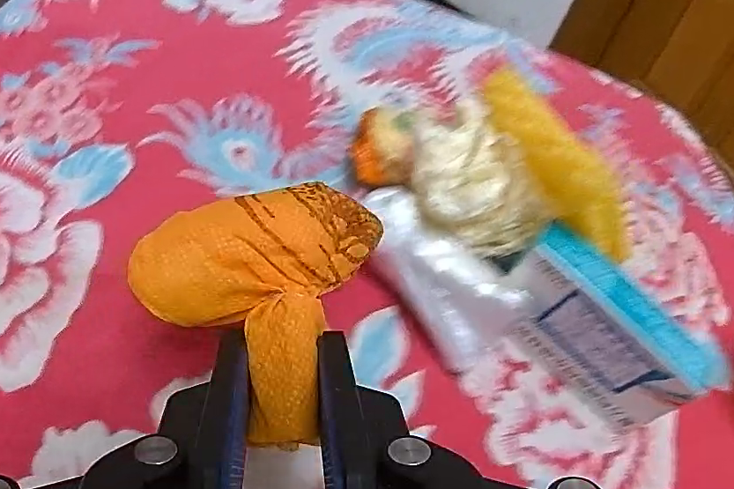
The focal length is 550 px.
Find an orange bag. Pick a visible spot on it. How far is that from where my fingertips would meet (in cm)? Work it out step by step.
Where the fingertips would meet: at (288, 347), depth ≈ 13.1 cm
Orange bag: at (254, 260), depth ≈ 11.9 cm
Ahead = object depth - fingertip depth = 11.9 - 13.1 = -1.2 cm
Right of the fingertips ≈ -0.7 cm
Down from the fingertips ≈ -2.3 cm
Distance = √(ahead² + right² + down²) = √((-1.2)² + (-0.7)² + (-2.3)²) = 2.7 cm
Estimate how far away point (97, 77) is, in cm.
25.5
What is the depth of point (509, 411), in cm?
18.3
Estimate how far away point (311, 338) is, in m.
0.114
